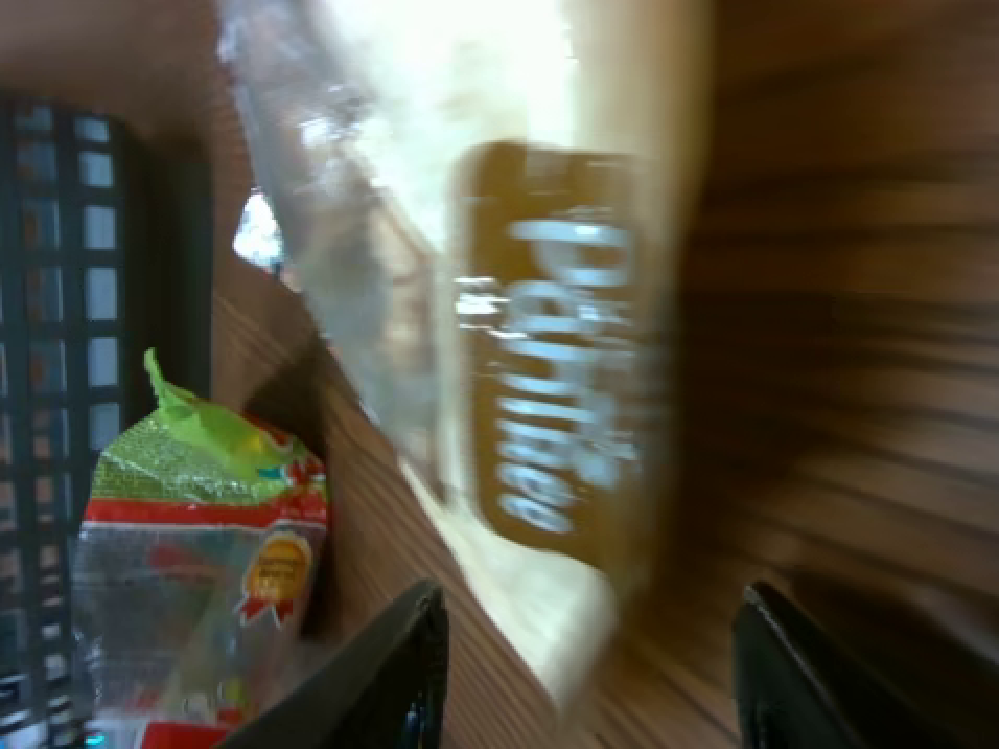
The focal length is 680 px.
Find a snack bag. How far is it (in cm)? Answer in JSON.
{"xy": [205, 517], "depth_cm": 24.4}
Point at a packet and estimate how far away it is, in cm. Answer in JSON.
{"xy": [475, 130], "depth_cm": 9.3}
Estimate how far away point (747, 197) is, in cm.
10.9
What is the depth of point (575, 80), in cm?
8.1
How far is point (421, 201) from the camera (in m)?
0.106
